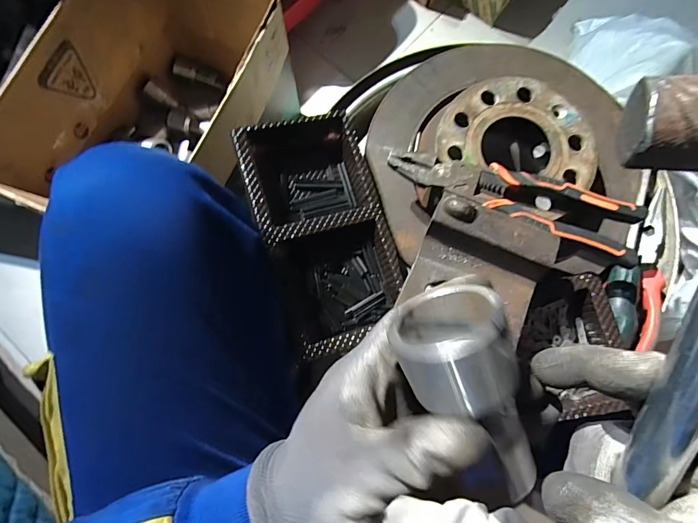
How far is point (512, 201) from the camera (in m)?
0.332
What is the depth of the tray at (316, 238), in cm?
37.6
